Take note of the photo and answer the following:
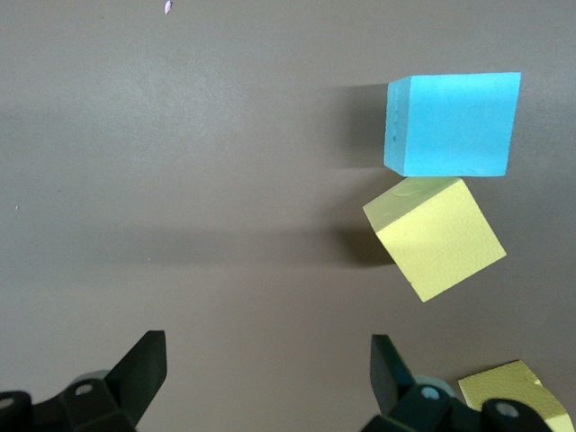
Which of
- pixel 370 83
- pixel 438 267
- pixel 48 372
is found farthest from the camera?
pixel 48 372

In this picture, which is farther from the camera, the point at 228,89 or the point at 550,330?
the point at 550,330

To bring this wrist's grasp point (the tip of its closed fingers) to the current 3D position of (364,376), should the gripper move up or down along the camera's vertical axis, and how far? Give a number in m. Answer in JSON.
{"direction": "down", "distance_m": 0.085}

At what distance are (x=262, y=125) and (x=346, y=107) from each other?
6.5cm

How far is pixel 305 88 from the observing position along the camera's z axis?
10.14 inches

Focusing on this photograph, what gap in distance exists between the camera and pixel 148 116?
0.880 feet

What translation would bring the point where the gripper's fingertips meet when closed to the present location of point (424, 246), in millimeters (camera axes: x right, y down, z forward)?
(95, -46, 56)

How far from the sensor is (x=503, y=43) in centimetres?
24.3

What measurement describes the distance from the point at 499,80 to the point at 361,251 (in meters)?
0.15

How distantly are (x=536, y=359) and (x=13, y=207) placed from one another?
0.48 metres

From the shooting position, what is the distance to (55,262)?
0.31 metres

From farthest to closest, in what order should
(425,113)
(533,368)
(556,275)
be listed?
1. (533,368)
2. (556,275)
3. (425,113)

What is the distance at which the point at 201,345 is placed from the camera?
324mm

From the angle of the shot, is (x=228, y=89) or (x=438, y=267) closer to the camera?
(x=438, y=267)

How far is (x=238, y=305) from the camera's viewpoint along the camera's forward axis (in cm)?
31.0

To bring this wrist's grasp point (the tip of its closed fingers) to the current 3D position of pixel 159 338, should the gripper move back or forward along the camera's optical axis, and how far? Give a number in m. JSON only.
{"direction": "back", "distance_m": 0.019}

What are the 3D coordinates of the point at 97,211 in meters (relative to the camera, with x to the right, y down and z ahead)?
(-0.163, -0.007, 0.292)

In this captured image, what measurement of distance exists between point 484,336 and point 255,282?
0.21 meters

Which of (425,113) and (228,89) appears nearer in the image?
(425,113)

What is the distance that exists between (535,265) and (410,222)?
0.500 ft

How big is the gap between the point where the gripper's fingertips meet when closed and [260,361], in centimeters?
17.7

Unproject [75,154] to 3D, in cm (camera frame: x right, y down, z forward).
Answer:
(-17.4, -5.3, 27.9)

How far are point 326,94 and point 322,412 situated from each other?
0.29 metres

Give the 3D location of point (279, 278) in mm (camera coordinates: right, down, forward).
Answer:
(-10, 50, 301)

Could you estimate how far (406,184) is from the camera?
0.26m

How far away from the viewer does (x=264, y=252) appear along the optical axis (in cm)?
29.5

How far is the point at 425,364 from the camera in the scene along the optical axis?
1.046ft
